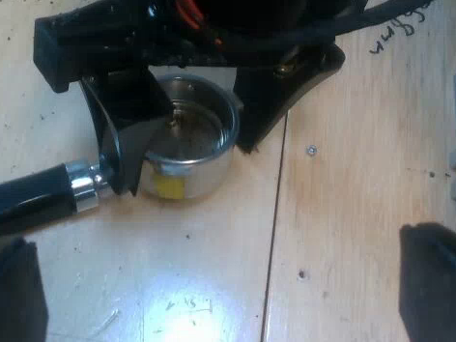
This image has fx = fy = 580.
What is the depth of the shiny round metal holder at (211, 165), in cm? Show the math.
True size ≈ 6.3 cm
Opposite edges: (181, 199), (203, 78)
Apparent size = √((203 − 181)² + (199 − 78)²) = 123 px
Depth = focal length × true size / apparent size = 580 × 6.3 / 123 = 29.7 cm
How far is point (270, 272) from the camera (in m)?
0.30
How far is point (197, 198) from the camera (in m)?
0.31
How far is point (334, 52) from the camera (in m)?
0.28
